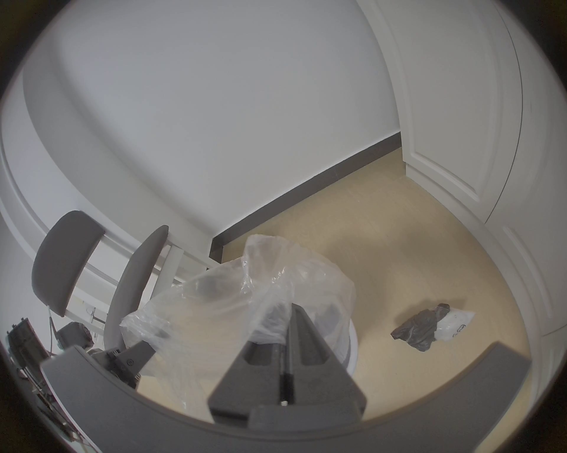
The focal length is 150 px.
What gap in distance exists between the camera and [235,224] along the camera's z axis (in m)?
0.85

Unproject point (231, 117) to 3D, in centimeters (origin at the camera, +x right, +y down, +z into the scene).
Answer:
(-19.9, -42.3, 49.0)

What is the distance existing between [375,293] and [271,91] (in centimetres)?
77.0

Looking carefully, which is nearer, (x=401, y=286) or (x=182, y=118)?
(x=401, y=286)

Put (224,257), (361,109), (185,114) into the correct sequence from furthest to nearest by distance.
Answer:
(224,257), (361,109), (185,114)

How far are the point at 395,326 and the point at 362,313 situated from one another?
10.2cm

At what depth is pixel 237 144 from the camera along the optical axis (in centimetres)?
56.9

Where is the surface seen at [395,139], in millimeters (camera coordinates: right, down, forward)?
(594, -463, 625)

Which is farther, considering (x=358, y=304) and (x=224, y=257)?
(x=224, y=257)

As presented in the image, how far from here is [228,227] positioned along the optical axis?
0.85m

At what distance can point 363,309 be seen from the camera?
381 mm

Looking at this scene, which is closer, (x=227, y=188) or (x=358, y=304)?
(x=358, y=304)

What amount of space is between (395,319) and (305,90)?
0.82m

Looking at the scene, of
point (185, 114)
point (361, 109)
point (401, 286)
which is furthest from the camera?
point (361, 109)

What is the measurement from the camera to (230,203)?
755 millimetres

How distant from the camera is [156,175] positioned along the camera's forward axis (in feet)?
1.86

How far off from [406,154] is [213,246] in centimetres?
105.7

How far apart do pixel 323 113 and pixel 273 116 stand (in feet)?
0.68

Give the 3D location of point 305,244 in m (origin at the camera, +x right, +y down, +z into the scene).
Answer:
(0.093, 0.070, 0.634)

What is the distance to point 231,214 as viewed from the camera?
31.62 inches

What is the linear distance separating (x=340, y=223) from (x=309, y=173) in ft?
0.96

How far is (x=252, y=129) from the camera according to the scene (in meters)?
0.54

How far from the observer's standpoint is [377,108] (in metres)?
0.52
